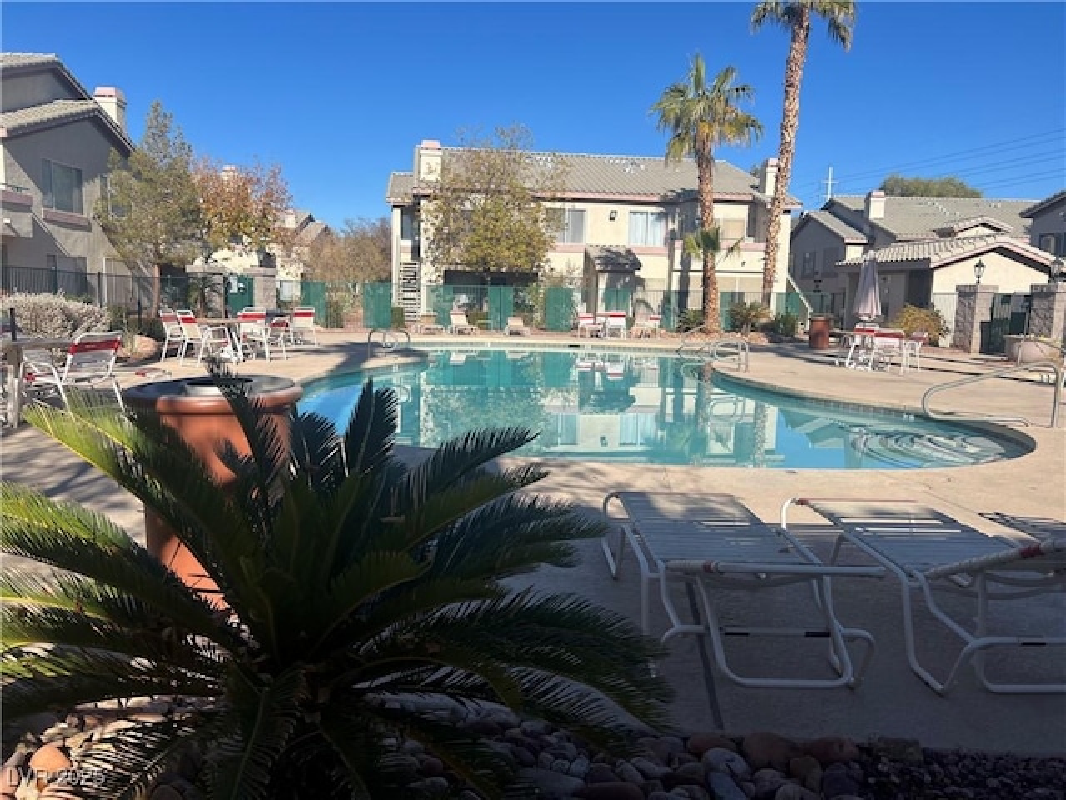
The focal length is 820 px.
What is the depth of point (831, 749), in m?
2.967
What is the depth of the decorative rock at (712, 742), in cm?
304.5
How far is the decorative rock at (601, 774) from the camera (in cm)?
284.2
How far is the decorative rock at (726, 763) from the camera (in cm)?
290.2
